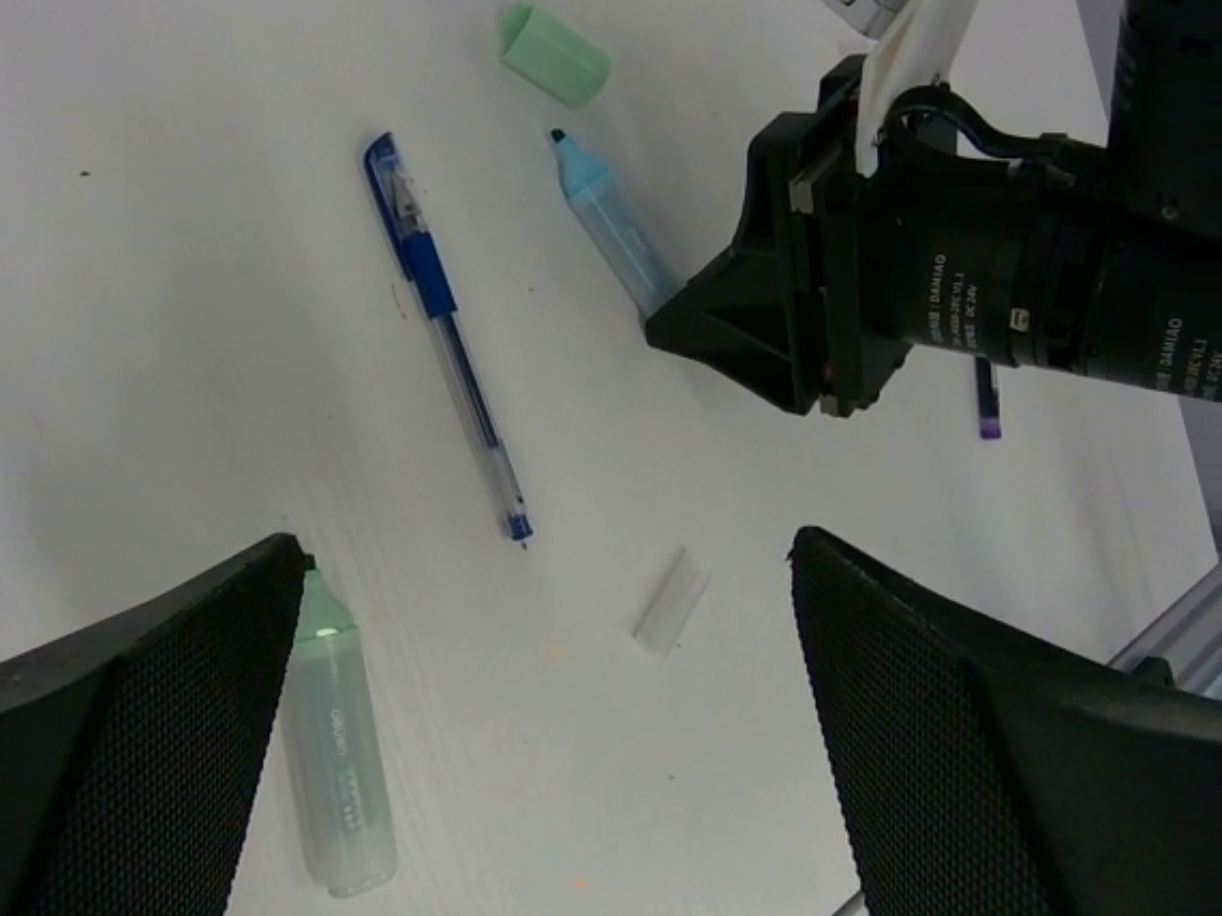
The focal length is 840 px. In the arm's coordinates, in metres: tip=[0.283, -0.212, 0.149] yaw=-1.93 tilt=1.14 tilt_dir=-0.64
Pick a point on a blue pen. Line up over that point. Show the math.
Blue pen: pixel (392, 185)
Going straight down, the gripper lands at: (314, 571)
Gap right in the image ≈ 0.018 m
Gap up in the image ≈ 0.132 m
Image right, in the arm's axes = (cos(yaw), sin(yaw)) = (cos(-1.93), sin(-1.93)) = (-0.352, -0.936)
Image up, in the arm's axes = (-sin(yaw), cos(yaw)) = (0.936, -0.352)
Move = gap right × image right + gap up × image up = 0.018 × (-0.352, -0.936) + 0.132 × (0.936, -0.352) = (0.117, -0.063) m
New position = tip + move = (0.283, -0.212) + (0.117, -0.063) = (0.400, -0.275) m
Length of the move = √(0.117² + (-0.063)²) = 0.133 m
Lined up to begin with (within 0.02 m)? 0.133 ≥ 0.02, so no
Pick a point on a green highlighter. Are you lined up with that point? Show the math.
Green highlighter: pixel (540, 46)
Going straight down, the gripper lands at: (314, 571)
Gap right in the image ≈ 0.068 m
Gap up in the image ≈ 0.197 m
Image right, in the arm's axes = (cos(yaw), sin(yaw)) = (cos(-1.93), sin(-1.93)) = (-0.352, -0.936)
Image up, in the arm's axes = (-sin(yaw), cos(yaw)) = (0.936, -0.352)
Move = gap right × image right + gap up × image up = 0.068 × (-0.352, -0.936) + 0.197 × (0.936, -0.352) = (0.160, -0.133) m
New position = tip + move = (0.283, -0.212) + (0.160, -0.133) = (0.443, -0.345) m
Length of the move = √(0.160² + (-0.133)²) = 0.208 m
Lined up (within 0.02 m)? 0.208 ≥ 0.02, so no
